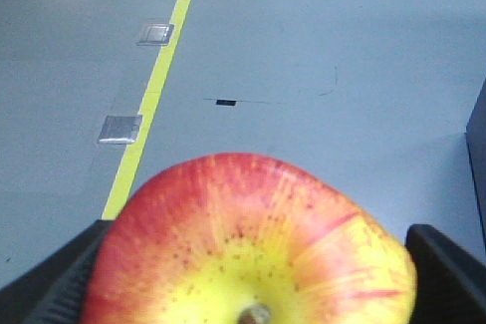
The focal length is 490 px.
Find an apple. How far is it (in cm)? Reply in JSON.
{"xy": [241, 275], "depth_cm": 10.2}
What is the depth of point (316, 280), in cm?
10.0
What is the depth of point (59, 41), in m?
1.853
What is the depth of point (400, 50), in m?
1.667
